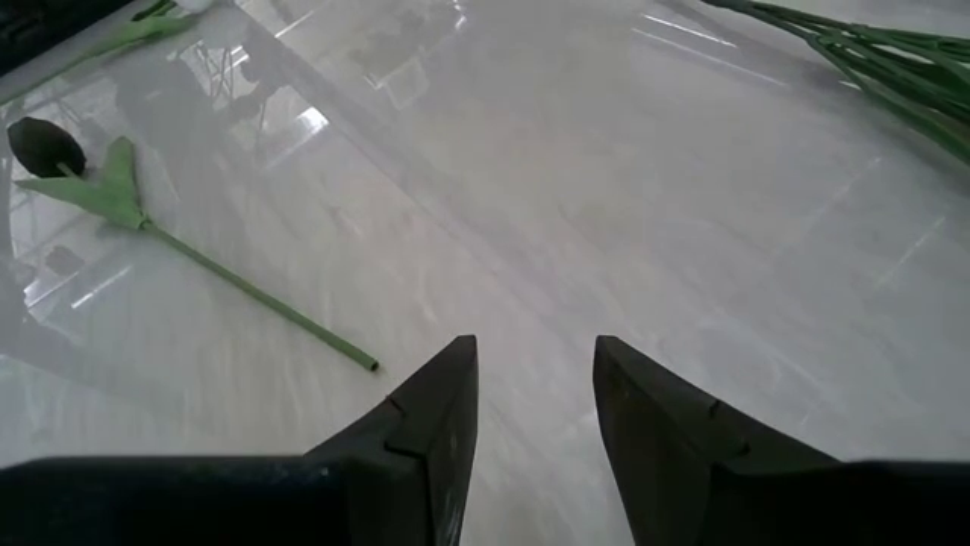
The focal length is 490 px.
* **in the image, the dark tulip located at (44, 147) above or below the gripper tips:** above
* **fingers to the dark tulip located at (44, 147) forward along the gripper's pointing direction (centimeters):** 21.5
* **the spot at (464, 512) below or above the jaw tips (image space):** below
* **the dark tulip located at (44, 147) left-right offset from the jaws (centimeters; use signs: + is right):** -29.1
